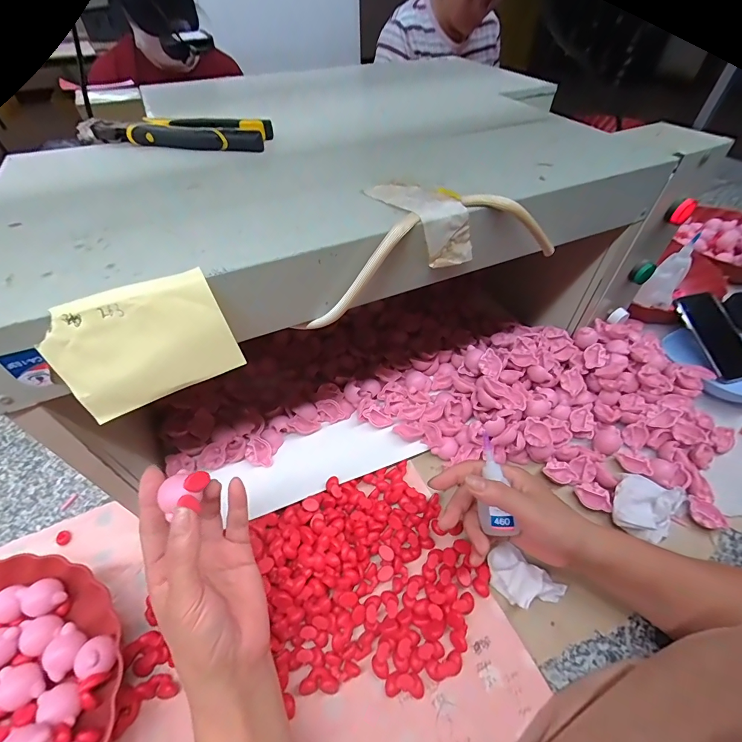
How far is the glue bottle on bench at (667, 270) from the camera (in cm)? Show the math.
Edge pixels: (699, 232), (651, 308)
Real span across the line of sight ≈ 14.5 cm
Span in pixels = √((699 - 651)² + (308 - 232)²) = 90 px
Focal length ≈ 370 px
Distance = focal length · real span / span in pixels = 370 · 14.5 / 90 = 59.6 cm
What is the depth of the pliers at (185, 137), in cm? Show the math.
Edge pixels: (76, 136), (270, 137)
Real span across the line of sight ≈ 20.4 cm
Span in pixels = √((270 - 76)² + (137 - 136)²) = 194 px
Distance = focal length · real span / span in pixels = 370 · 20.4 / 194 = 38.9 cm
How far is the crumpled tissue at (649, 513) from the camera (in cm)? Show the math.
Edge pixels: (616, 486), (677, 513)
Real span across the line of sight ≈ 7.0 cm
Span in pixels = √((677 - 616)² + (513 - 486)²) = 67 px
Distance = focal length · real span / span in pixels = 370 · 7.0 / 67 = 38.7 cm
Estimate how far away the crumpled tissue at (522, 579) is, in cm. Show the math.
Edge pixels: (490, 551), (556, 602)
Real span across the line of sight ≈ 8.0 cm
Span in pixels = √((556 - 490)² + (602 - 551)²) = 83 px
Distance = focal length · real span / span in pixels = 370 · 8.0 / 83 = 35.7 cm
